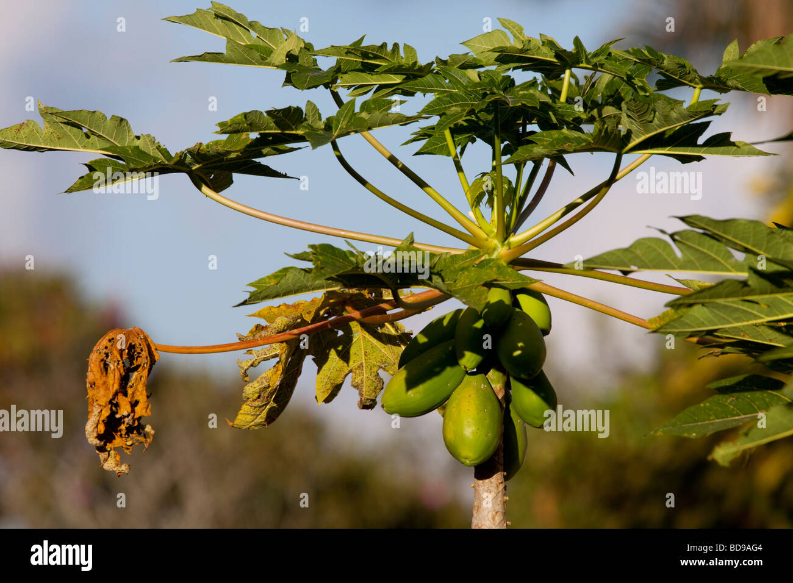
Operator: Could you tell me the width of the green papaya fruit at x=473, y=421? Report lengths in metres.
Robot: 0.09
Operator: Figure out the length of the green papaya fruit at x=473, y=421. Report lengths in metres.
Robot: 0.15
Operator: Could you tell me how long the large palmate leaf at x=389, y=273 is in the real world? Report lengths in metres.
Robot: 0.43
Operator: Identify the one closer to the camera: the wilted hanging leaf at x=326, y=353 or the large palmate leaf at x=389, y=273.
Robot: large palmate leaf
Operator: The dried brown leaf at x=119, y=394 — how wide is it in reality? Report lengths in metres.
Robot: 0.10
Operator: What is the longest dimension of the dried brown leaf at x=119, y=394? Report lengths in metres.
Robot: 0.23
